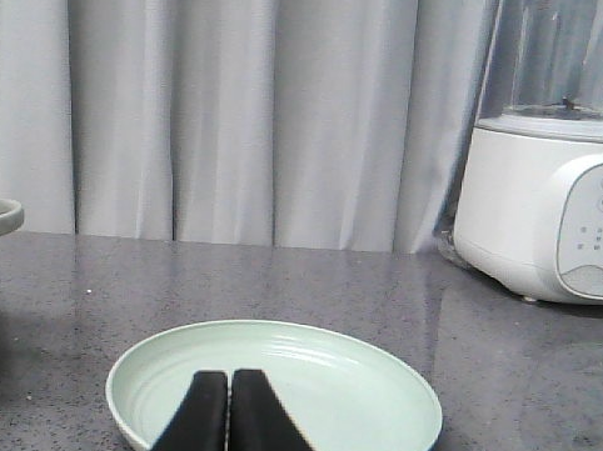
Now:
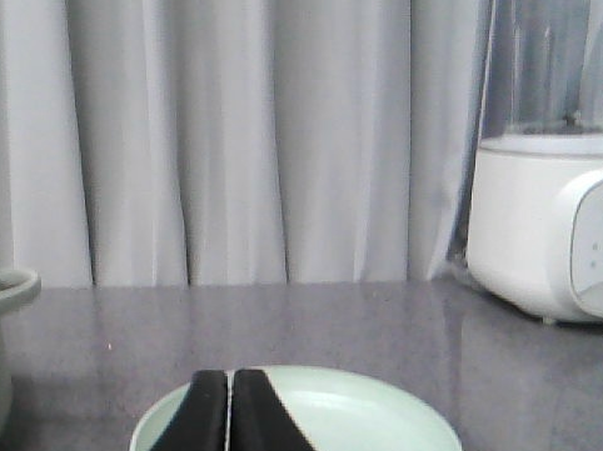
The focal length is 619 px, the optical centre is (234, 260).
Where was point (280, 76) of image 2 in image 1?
[283, 33]
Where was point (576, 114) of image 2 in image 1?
[575, 100]
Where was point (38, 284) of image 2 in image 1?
[21, 214]
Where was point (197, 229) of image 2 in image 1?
[185, 184]
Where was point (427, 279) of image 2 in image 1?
[412, 251]
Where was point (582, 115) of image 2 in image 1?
[581, 102]
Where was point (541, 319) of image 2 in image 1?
[522, 296]
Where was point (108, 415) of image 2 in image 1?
[84, 354]
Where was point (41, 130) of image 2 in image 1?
[33, 67]
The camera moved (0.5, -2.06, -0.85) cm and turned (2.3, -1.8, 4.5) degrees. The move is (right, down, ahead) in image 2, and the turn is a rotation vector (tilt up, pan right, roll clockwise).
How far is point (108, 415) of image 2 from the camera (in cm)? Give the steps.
Same point in image 1: (84, 354)
Lens distortion: small
Without the rotation = (84, 354) rotated by (-2.3, 1.8, -4.5) degrees = (112, 390)
Disparity in y = 390 − 415 = -25 px
Pixels from centre = 390 − 260 = 130 px
Depth = (focal length × move down − pixels from centre × move ahead) ÷ disparity = (619 × (-2.06) − 130 × (-0.85)) ÷ (-25) = (-1275.14 − (-110.5)) ÷ (-25) = -1164.64 ÷ (-25) = 46.6 cm
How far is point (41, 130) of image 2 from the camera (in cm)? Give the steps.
Same point in image 1: (33, 67)
Lens distortion: small
Without the rotation = (33, 67) rotated by (-2.3, 1.8, -4.5) degrees = (43, 111)
Disparity in y = 111 − 130 = -19 px
Pixels from centre = 111 − 260 = -149 px
Depth = (focal length × move down − pixels from centre × move ahead) ÷ disparity = (619 × (-2.06) − (-149) × (-0.85)) ÷ (-19) = (-1275.14 − 126.65) ÷ (-19) = -1401.79 ÷ (-19) = 73.8 cm
